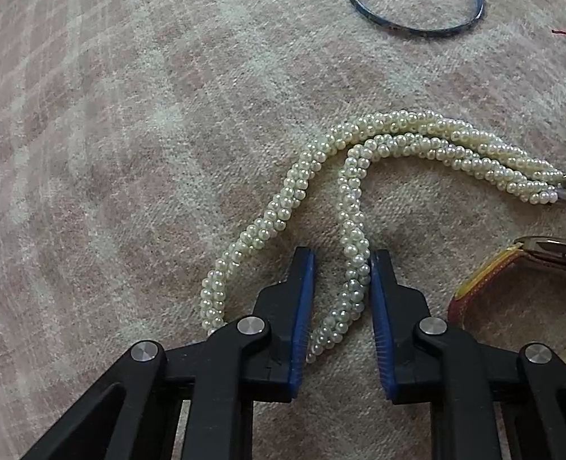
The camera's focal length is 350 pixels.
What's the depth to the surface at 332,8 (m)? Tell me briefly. Measured from the camera, the surface at 332,8 is 0.137m away.
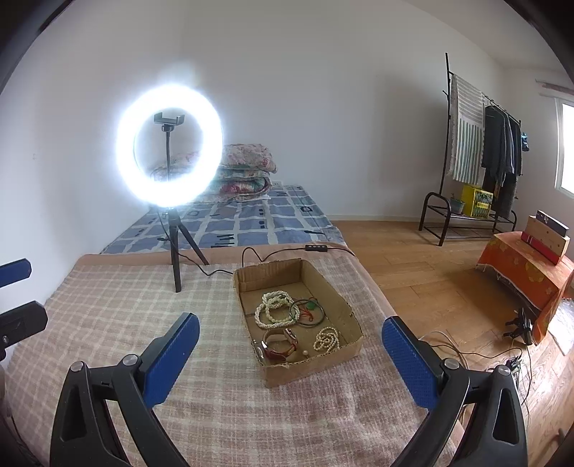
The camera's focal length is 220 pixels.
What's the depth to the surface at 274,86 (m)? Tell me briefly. Measured from the camera, the surface at 274,86 is 1.322m away.
